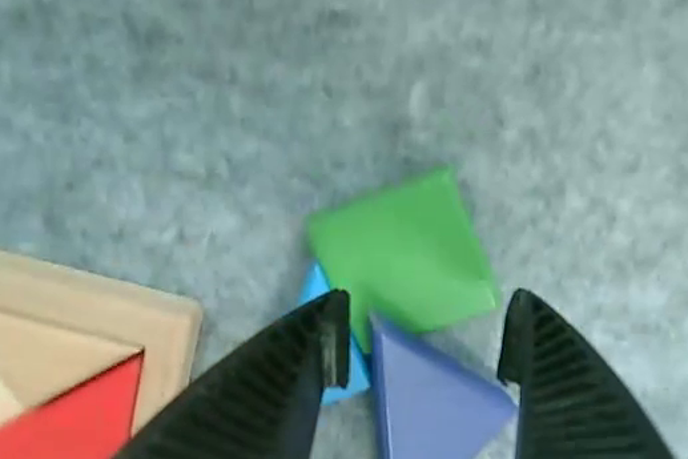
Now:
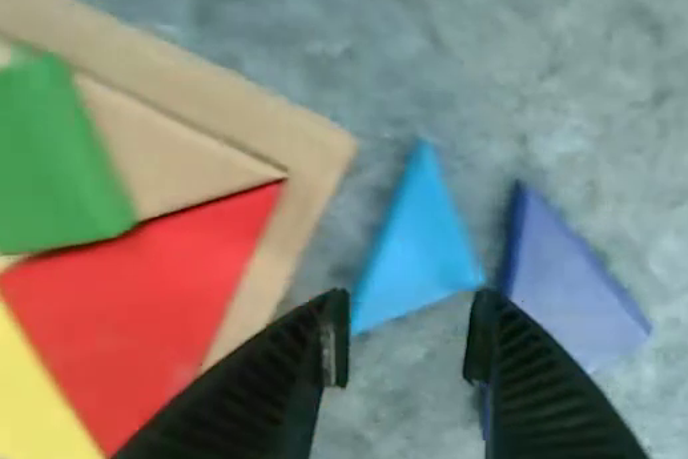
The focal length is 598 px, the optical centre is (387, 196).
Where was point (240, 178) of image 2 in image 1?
[104, 360]
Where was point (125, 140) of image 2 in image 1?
[3, 347]
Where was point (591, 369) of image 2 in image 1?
out of view
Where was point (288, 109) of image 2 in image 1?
[129, 294]
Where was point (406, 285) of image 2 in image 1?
hidden
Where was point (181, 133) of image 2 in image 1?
[46, 332]
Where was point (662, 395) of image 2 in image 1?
out of view
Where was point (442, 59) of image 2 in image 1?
[258, 218]
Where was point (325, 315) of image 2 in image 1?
on the gripper
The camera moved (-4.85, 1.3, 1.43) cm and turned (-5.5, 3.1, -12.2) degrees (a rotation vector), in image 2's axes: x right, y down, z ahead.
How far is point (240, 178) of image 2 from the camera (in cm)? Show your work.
Same point in image 1: (104, 360)
Lens distortion: small
Without the rotation = (104, 360) rotated by (5.5, -3.1, 12.2) degrees = (46, 237)
Disparity in x = 46 − 240 = -194 px
Pixels from centre = 46 − 387 = -341 px
Depth = (focal length × move right − pixels from centre × move ahead) / disparity = (598 × (-4.85) − (-341) × 1.43) / (-194) = (-2900.3 − (-487.63)) / (-194) = -2412.67 / (-194) = 12.4 cm
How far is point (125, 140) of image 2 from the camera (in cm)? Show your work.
Same point in image 1: (3, 347)
Lens distortion: small
Without the rotation = (3, 347) rotated by (5.5, -3.1, 12.2) degrees = (-57, 203)
Disparity in x = -57 − 125 = -182 px
Pixels from centre = -57 − 387 = -444 px
Depth = (focal length × move right − pixels from centre × move ahead) / disparity = (598 × (-4.85) − (-444) × 1.43) / (-182) = (-2900.3 − (-634.92)) / (-182) = -2265.38 / (-182) = 12.4 cm
